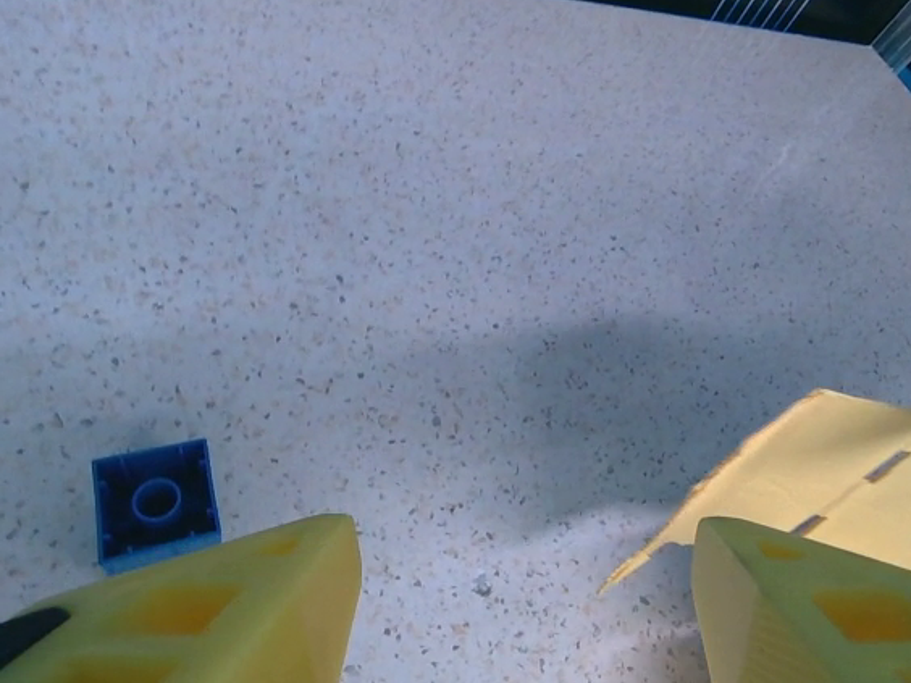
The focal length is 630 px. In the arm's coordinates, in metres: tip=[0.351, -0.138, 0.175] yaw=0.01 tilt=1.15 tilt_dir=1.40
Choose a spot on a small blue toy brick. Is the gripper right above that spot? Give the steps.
Small blue toy brick: pixel (155, 499)
Where the gripper would land: (352, 677)
Gap right in the picture ≈ -0.074 m
Gap up in the picture ≈ 0.041 m
Picture right, in the arm's axes = (cos(yaw), sin(yaw)) = (cos(0.01), sin(0.01)) = (1.000, 0.010)
Picture up, in the arm's axes = (-sin(yaw), cos(yaw)) = (-0.010, 1.000)
Move = gap right × picture right + gap up × picture up = -0.074 × (1.000, 0.010) + 0.041 × (-0.010, 1.000) = (-0.074, 0.040) m
Target = tip + move = (0.351, -0.138) + (-0.074, 0.040) = (0.277, -0.098) m
Length of the move = √((-0.074)² + 0.040²) = 0.084 m
Lined up (within 0.02 m)? 0.084 ≥ 0.02, so no
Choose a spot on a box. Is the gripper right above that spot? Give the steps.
Box: pixel (873, 480)
Where the gripper would land: (352, 677)
Gap right in the picture ≈ 0.121 m
Gap up in the picture ≈ 0.044 m
Picture right, in the arm's axes = (cos(yaw), sin(yaw)) = (cos(0.01), sin(0.01)) = (1.000, 0.010)
Picture up, in the arm's axes = (-sin(yaw), cos(yaw)) = (-0.010, 1.000)
Move = gap right × picture right + gap up × picture up = 0.121 × (1.000, 0.010) + 0.044 × (-0.010, 1.000) = (0.121, 0.045) m
Target = tip + move = (0.351, -0.138) + (0.121, 0.045) = (0.472, -0.093) m
Length of the move = √(0.121² + 0.045²) = 0.129 m
Lined up (within 0.02 m)? 0.129 ≥ 0.02, so no
